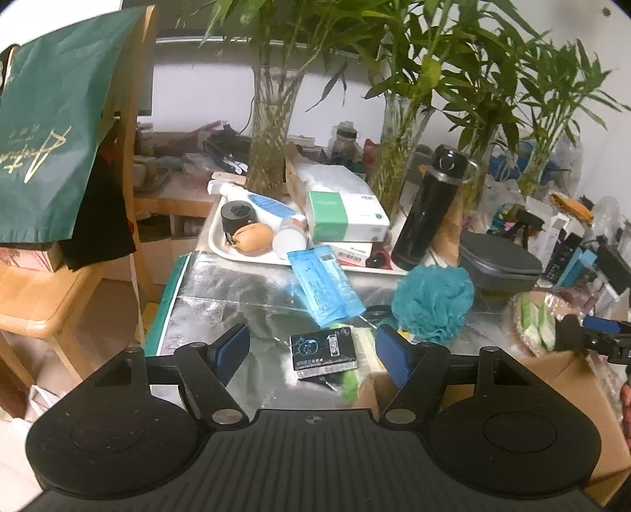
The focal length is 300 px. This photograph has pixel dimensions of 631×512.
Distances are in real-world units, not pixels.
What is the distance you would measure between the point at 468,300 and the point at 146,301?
2.666ft

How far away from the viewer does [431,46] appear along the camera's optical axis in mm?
371

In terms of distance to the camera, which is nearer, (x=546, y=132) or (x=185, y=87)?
(x=546, y=132)

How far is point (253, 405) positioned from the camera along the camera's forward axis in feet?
0.937

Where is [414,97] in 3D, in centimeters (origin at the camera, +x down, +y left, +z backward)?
(-30.3, -18.6, -45.1)

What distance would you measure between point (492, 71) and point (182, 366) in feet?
2.751

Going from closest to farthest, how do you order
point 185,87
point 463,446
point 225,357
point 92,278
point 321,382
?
point 463,446
point 225,357
point 321,382
point 92,278
point 185,87

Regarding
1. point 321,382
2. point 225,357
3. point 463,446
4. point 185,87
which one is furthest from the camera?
point 185,87

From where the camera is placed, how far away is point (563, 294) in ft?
1.652

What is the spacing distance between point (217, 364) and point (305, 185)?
484 mm

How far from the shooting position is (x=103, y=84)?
350mm

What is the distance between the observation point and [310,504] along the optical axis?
3.7 cm

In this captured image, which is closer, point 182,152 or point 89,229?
point 89,229

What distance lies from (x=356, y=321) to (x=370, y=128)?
84.5 centimetres

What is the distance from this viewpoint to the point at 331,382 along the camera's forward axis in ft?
1.074

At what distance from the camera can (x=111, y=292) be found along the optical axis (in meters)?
0.872

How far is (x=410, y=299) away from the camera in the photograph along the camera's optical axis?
36.9 cm

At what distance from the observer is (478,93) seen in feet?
1.484

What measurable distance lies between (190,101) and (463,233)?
0.990m

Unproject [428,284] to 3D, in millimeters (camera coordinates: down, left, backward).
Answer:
(29, -152, -363)

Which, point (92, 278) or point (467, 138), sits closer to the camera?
point (92, 278)

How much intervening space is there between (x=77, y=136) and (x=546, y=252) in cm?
105.1

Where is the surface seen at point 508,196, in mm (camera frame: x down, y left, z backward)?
(-177, -526, -645)
